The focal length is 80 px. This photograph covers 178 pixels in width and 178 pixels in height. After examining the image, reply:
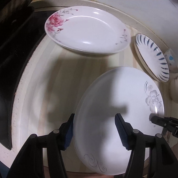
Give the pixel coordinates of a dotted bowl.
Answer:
(170, 61)

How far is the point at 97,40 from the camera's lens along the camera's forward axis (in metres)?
0.187

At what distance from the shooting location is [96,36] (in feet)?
0.621

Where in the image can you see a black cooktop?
(2, 68)

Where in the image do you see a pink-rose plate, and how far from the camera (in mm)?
[87, 30], 188 mm

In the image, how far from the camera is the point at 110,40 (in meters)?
0.198

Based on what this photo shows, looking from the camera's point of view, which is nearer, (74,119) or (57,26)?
(74,119)

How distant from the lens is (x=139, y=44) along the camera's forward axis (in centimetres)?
22.4

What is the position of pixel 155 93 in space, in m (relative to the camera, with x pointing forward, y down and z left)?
(0.152, 0.008, -0.156)

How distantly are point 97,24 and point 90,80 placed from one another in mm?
187

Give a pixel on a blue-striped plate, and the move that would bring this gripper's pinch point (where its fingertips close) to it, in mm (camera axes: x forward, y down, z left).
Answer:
[152, 57], offset (105, -161, -223)

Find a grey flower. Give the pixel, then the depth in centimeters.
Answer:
(153,100), 15.4 centimeters

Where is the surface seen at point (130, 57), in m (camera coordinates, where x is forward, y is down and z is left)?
(0.201, -0.090, -0.113)

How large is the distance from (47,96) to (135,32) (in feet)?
1.205

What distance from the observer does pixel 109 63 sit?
0.179 m

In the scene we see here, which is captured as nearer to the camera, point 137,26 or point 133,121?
point 133,121

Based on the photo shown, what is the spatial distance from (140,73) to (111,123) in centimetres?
11.9

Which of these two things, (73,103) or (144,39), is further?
(144,39)

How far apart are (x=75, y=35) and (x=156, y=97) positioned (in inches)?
9.89

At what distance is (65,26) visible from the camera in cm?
17.8

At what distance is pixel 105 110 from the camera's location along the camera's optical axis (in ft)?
0.472

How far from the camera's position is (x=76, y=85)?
152mm
